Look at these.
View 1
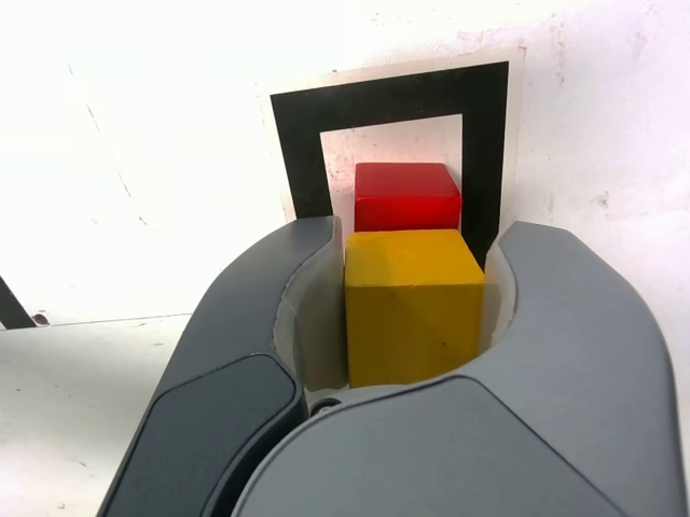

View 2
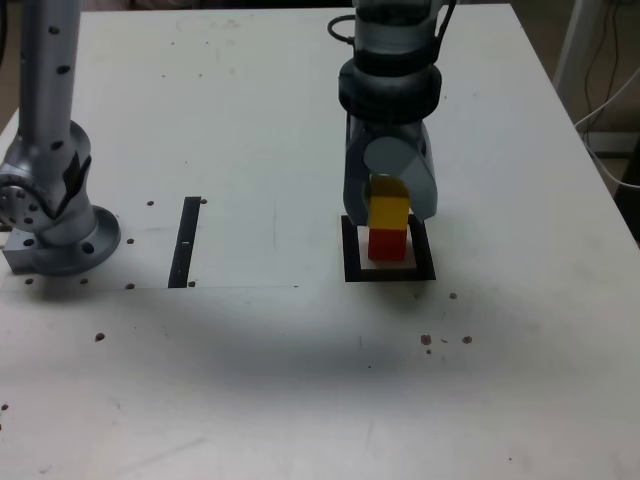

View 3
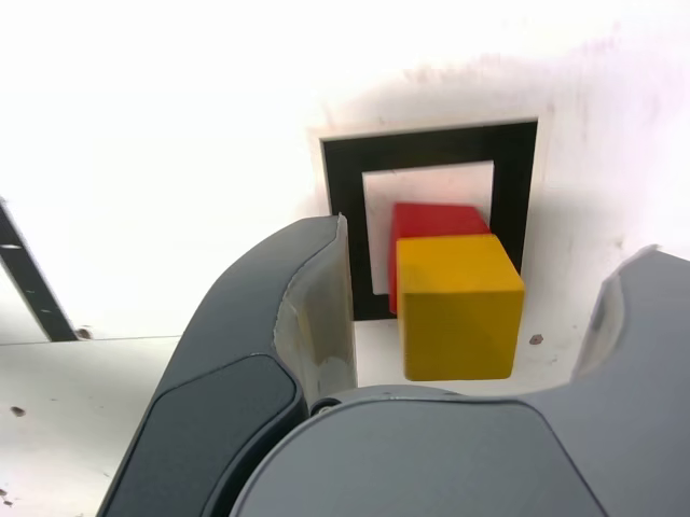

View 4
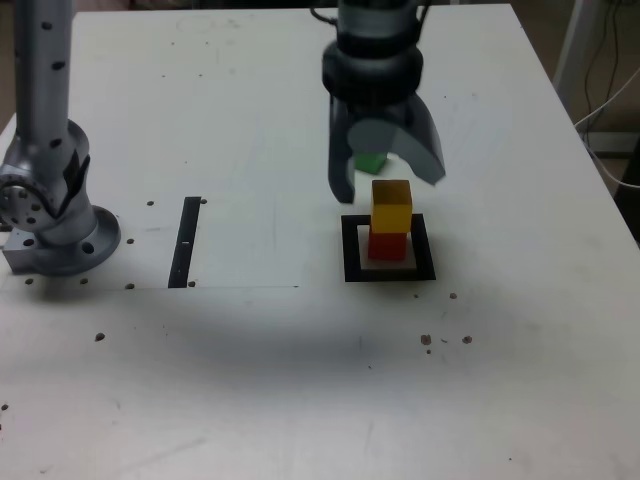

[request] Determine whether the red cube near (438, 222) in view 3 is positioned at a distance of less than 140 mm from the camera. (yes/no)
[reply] No.
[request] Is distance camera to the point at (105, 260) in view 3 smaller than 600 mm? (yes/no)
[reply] Yes.
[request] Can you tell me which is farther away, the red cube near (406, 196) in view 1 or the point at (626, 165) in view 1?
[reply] The point at (626, 165) in view 1.
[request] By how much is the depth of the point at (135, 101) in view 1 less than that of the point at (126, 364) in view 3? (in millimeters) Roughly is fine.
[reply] 94 mm.
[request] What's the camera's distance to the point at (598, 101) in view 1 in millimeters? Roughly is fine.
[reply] About 173 mm.
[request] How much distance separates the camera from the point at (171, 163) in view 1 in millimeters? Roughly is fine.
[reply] About 192 mm.
